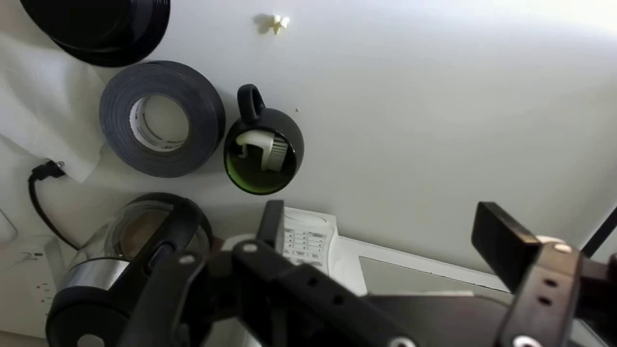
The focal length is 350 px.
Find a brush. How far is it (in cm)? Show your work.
Pixel: (266, 144)
Endpoints: (239, 135), (283, 161)
Size in the image = sqrt((283 - 239)^2 + (161 - 135)^2) = 51 px
True size ≈ 6.6 cm
Distance = focal length * true size / size in the image = 350 * 6.6 / 51 = 45.3 cm
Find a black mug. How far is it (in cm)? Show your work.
Pixel: (289, 126)
Endpoints: (252, 193), (274, 109)
Size in the image = sqrt((274 - 252)^2 + (193 - 109)^2) = 87 px
True size ≈ 11.1 cm
Distance = focal length * true size / size in the image = 350 * 11.1 / 87 = 44.7 cm
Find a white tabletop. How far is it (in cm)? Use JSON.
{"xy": [376, 115], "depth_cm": 51.7}
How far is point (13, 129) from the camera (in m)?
0.50
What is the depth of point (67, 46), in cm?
46.5
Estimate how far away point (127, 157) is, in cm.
48.5
